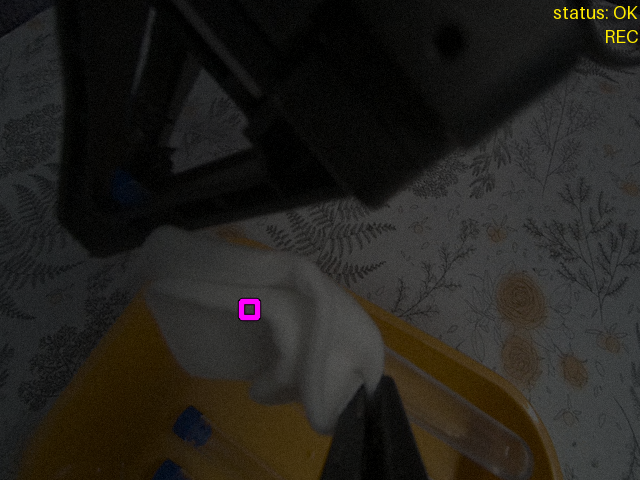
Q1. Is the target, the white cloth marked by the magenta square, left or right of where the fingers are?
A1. Left

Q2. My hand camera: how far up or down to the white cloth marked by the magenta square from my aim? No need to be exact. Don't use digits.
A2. Two centimetres up

